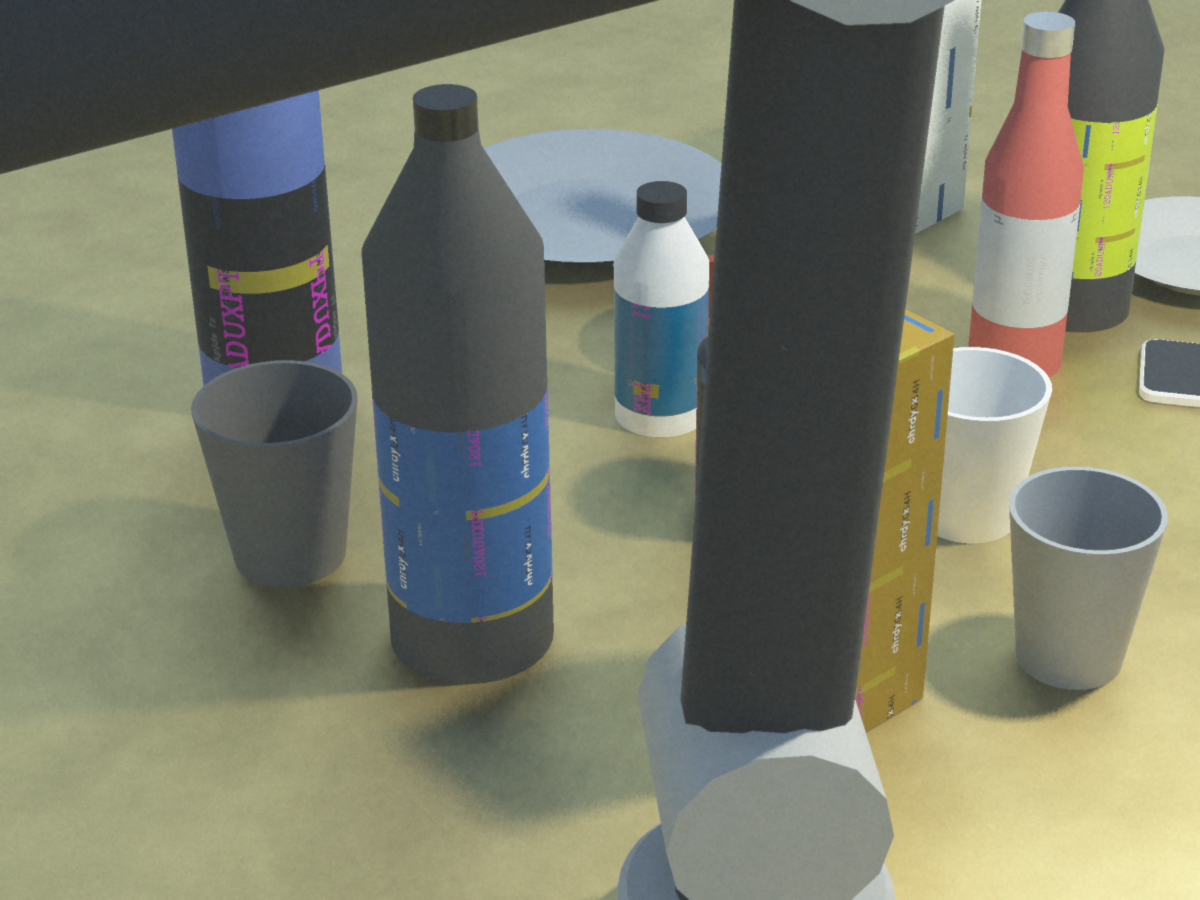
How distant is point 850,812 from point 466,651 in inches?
12.05

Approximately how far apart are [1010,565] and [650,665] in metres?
0.347

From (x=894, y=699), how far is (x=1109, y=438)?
31.0cm

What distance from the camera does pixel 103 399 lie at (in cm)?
140.8

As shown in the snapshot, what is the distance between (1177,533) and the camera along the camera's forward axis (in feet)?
4.169

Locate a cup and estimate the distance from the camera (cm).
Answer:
[1075, 586], 110.7 cm

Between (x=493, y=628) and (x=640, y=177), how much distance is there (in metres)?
0.598

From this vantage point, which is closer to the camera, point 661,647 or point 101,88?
point 101,88

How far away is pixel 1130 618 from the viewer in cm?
113.2

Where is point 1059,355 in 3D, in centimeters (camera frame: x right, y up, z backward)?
(29.3, 6.0, -141.9)

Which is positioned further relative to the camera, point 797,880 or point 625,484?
point 625,484

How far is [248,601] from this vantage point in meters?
1.224

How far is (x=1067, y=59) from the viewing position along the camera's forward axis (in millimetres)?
1319

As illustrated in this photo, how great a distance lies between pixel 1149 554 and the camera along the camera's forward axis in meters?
1.106

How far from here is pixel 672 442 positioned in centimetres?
135.8

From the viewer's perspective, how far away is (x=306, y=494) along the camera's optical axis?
119.7 centimetres

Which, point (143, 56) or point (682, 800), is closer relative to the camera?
point (143, 56)

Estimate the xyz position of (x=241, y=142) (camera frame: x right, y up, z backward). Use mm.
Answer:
(-206, 177, -1278)
